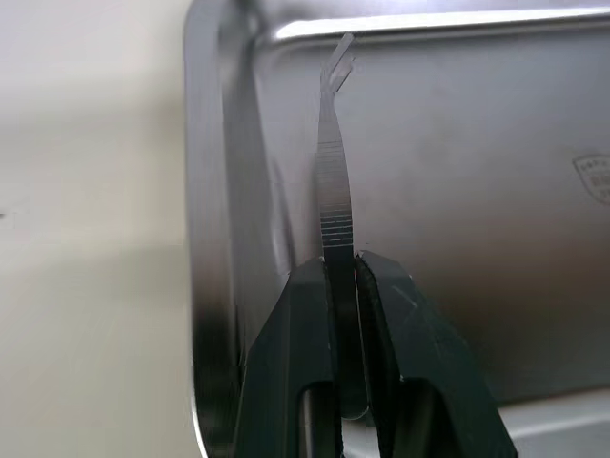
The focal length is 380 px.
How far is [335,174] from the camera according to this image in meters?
0.100

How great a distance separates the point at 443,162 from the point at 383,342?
101mm

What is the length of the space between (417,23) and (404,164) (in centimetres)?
8.9

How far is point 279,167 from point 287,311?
0.072 metres

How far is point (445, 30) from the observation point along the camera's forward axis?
0.610 ft

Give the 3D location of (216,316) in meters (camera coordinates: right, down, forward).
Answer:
(-0.022, 0.023, 0.096)

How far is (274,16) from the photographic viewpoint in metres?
0.167

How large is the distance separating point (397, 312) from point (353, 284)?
2.0 centimetres

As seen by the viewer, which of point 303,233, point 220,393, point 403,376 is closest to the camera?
point 403,376

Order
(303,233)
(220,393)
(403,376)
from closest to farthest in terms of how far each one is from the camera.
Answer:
(403,376) → (220,393) → (303,233)

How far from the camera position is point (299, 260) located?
11.4 cm

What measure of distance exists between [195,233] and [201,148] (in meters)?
0.032

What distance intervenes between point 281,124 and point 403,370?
10.9 centimetres

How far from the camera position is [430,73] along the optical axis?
172 millimetres

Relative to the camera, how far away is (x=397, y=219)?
0.131 m

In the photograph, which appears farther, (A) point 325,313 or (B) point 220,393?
(B) point 220,393

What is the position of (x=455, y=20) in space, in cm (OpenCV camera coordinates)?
(7.6, -10.4, 18.6)

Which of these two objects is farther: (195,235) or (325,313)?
(195,235)

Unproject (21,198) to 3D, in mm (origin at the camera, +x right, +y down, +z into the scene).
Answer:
(-114, -12, 150)

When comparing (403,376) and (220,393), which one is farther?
(220,393)

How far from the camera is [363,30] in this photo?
7.09 inches

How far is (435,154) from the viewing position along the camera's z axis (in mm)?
148

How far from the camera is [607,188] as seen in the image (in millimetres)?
144
